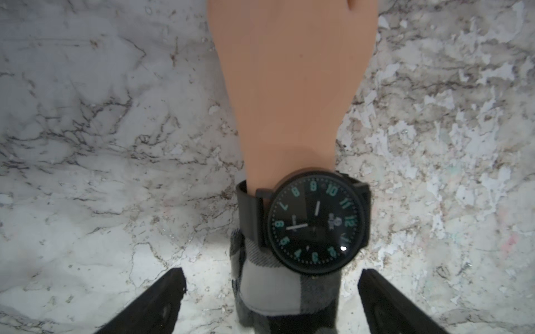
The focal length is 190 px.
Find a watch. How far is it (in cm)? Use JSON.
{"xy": [317, 221], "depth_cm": 8.3}
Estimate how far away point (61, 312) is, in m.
0.132
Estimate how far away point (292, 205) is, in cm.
8.2
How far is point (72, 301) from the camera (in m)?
0.132
